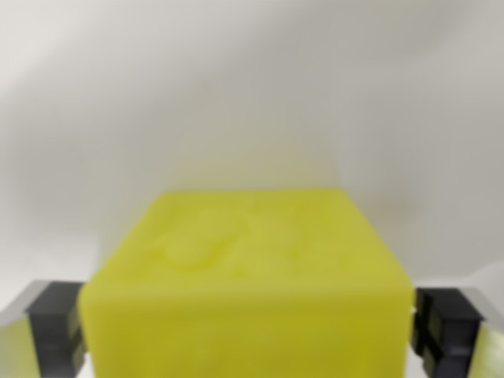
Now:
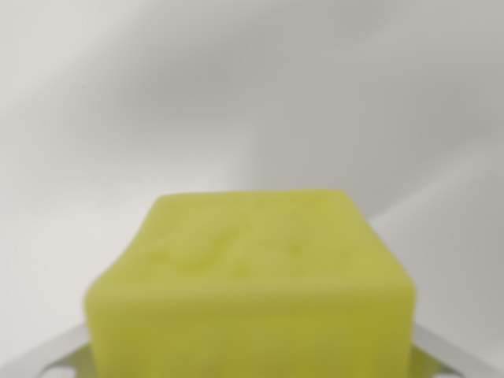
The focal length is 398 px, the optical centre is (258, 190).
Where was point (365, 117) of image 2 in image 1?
[413, 140]
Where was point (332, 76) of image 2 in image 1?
[366, 80]
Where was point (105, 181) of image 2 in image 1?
[37, 229]
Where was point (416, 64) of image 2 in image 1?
[491, 62]
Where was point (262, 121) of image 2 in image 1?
[262, 145]
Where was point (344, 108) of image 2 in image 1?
[382, 126]
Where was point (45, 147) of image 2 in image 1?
out of view
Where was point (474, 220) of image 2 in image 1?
out of view
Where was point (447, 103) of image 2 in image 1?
out of view
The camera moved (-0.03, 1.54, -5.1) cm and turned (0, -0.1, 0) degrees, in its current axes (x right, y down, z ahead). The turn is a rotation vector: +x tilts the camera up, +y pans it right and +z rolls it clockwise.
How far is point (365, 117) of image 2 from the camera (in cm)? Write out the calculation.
Match in image 1: (413, 140)
Lens distortion: small
Corrected for the turn = (413, 140) rotated by (0, 0.1, 0) degrees = (414, 140)
Disparity in x = 414 - 365 = 49 px
Pixels from centre = 414 - 258 = 156 px
Depth = (focal length * move right - pixels from centre * move ahead) / disparity = (398 * (-0.03) - 156 * (-5.1)) / 49 = (-11.94 - (-795.6)) / 49 = 783.66 / 49 = 16.0 cm
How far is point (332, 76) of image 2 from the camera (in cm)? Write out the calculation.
Match in image 1: (366, 80)
Lens distortion: small
Corrected for the turn = (366, 80) rotated by (0, 0.1, 0) degrees = (367, 80)
Disparity in x = 367 - 332 = 35 px
Pixels from centre = 367 - 258 = 109 px
Depth = (focal length * move right - pixels from centre * move ahead) / disparity = (398 * (-0.03) - 109 * (-5.1)) / 35 = (-11.94 - (-555.9)) / 35 = 543.96 / 35 = 15.5 cm
